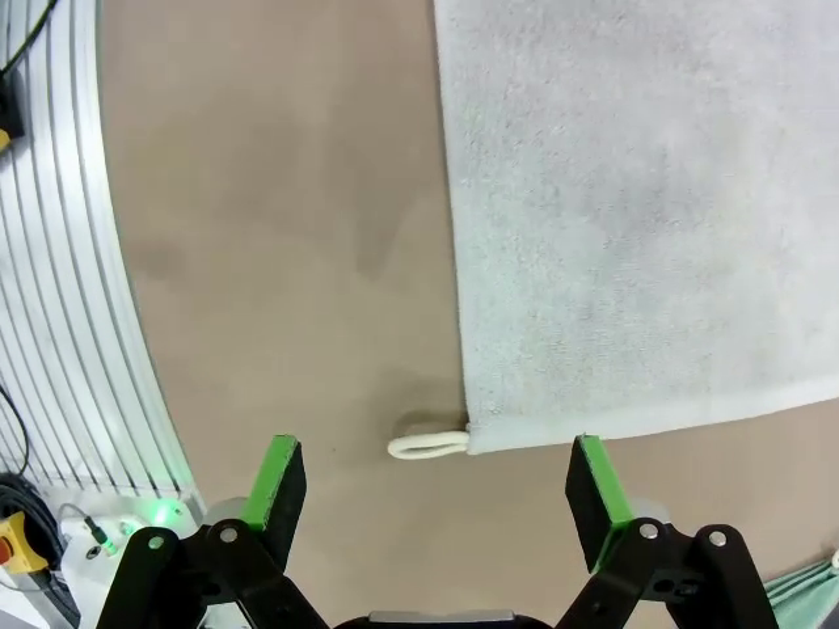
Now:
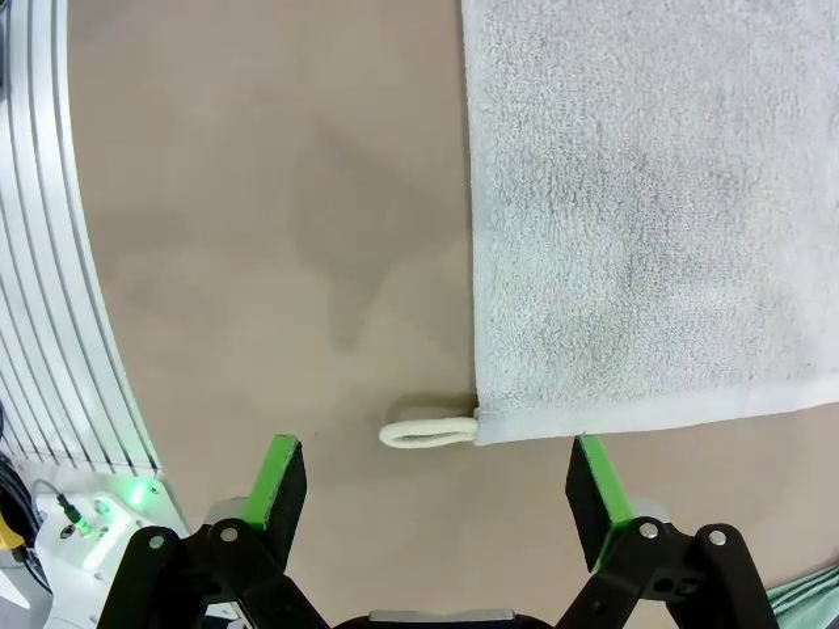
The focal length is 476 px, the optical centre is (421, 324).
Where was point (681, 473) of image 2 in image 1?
[652, 475]
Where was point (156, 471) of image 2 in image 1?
[180, 493]
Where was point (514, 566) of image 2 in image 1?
[509, 563]
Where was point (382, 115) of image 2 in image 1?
[380, 189]
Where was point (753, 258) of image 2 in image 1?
[701, 287]
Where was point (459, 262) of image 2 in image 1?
[447, 305]
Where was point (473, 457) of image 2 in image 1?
[468, 467]
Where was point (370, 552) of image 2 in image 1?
[382, 553]
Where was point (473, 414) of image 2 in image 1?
[465, 428]
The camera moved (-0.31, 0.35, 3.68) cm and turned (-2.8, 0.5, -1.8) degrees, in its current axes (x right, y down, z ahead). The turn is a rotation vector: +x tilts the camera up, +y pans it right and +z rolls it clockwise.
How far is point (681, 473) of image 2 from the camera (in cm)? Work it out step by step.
Same point in image 1: (652, 475)
Lens distortion: too large to triangulate
Depth ≈ 19.5 cm
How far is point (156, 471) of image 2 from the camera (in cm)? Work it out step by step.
Same point in image 1: (180, 493)
Lens distortion: too large to triangulate
Depth ≈ 38.5 cm
